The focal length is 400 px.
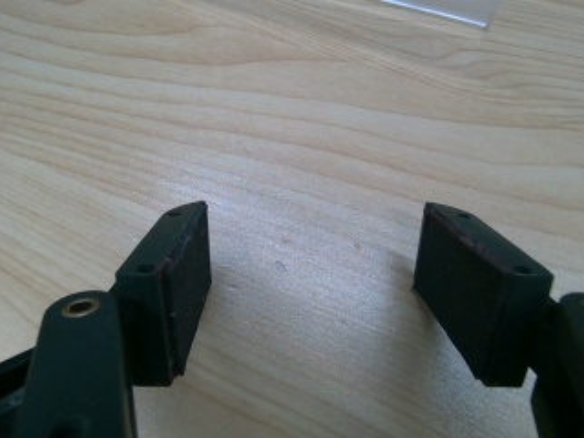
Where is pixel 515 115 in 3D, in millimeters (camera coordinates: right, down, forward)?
(77, -36, 138)

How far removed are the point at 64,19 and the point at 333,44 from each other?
11.0 cm

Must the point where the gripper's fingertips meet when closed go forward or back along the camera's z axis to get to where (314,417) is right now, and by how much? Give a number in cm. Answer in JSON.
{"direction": "back", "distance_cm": 2.2}

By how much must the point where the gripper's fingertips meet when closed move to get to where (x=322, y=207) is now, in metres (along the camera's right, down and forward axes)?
(0.003, -0.010, 0.006)

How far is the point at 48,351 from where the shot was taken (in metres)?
0.053

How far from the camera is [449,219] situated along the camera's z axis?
0.080 meters

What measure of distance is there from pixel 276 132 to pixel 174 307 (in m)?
0.080

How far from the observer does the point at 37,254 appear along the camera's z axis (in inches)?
4.26

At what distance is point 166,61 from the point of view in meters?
0.148

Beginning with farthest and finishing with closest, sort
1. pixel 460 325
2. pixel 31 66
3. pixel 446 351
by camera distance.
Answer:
pixel 31 66, pixel 446 351, pixel 460 325

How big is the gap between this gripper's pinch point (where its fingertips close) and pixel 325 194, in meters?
0.016

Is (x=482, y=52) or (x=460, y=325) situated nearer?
(x=460, y=325)

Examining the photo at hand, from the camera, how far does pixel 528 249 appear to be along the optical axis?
0.371 feet

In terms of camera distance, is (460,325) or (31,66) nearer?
(460,325)

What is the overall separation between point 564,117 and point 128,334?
15.2 cm

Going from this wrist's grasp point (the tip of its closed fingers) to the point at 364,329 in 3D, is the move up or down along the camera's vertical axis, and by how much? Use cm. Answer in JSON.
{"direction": "down", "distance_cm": 2.1}

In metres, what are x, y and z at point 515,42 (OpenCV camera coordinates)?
(0.088, -0.069, 0.157)

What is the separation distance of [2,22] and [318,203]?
0.152 meters

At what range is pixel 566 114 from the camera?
0.139 metres

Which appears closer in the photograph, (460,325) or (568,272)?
(460,325)

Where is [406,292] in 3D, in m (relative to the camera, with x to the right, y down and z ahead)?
(0.030, 0.020, 0.106)

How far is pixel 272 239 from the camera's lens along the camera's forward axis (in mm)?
112

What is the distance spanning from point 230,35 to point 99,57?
5.1 cm

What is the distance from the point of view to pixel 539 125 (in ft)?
0.448

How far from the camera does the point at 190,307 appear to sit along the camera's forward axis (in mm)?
78

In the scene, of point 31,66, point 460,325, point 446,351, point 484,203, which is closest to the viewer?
point 460,325
